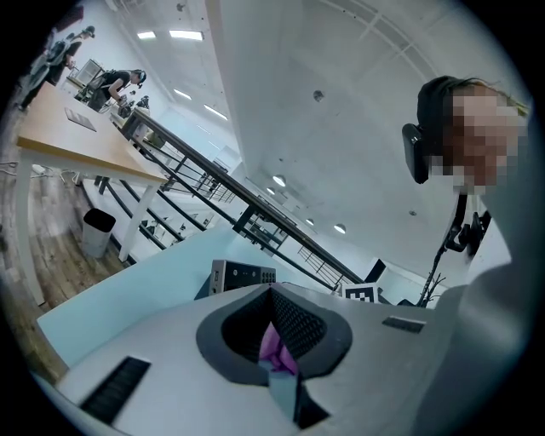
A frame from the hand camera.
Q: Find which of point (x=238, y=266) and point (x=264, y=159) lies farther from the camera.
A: point (x=264, y=159)
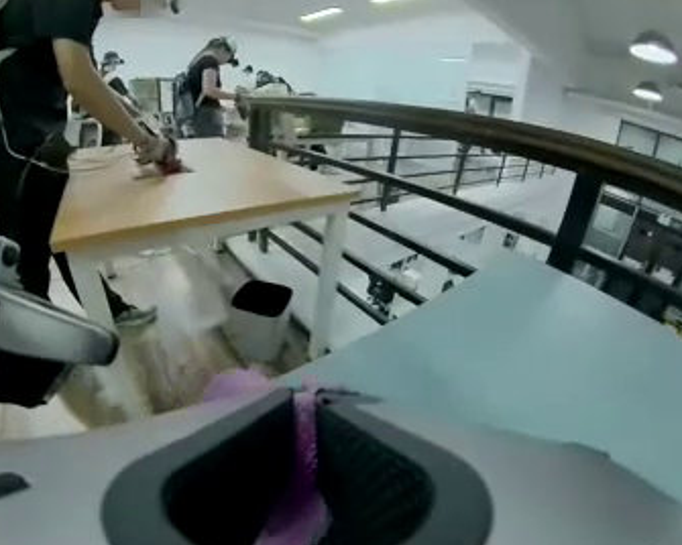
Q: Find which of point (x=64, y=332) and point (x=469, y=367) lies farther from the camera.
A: point (x=469, y=367)
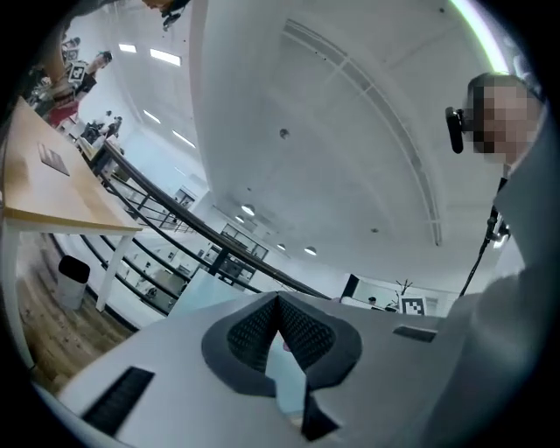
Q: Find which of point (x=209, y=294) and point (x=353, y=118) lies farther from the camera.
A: point (x=353, y=118)
